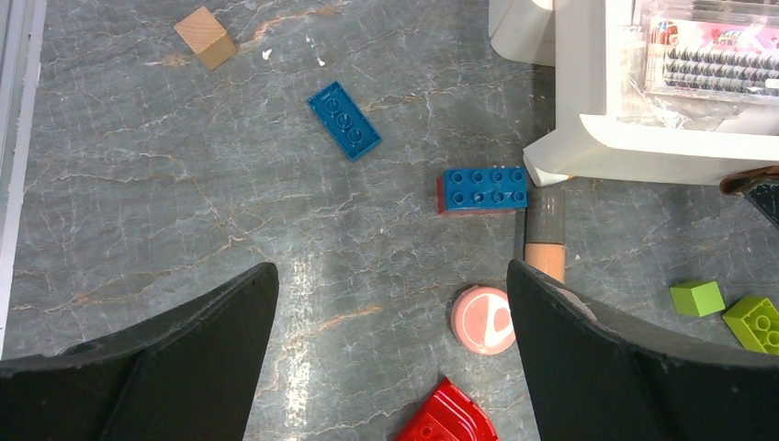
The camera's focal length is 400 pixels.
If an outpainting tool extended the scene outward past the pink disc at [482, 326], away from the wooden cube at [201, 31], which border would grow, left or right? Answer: right
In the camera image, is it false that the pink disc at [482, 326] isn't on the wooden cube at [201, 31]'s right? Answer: yes
